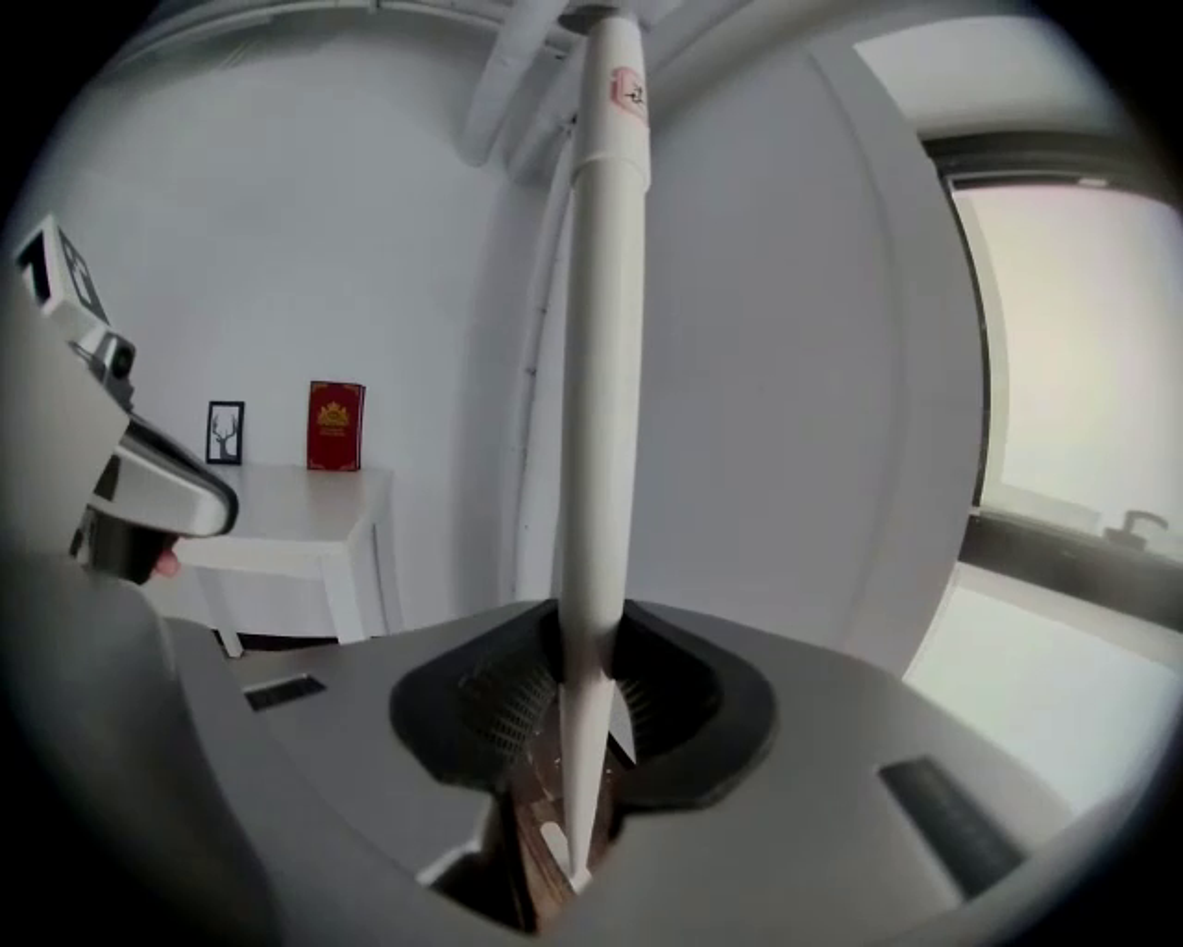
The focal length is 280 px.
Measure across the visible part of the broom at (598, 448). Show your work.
Actual span ≈ 2.2 cm
Opposite edges: (562, 447), (635, 450)
Span in pixels = √((635 − 562)² + (450 − 447)²) = 73 px
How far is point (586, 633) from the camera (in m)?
0.087
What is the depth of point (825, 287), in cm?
28.4
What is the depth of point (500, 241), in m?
0.839
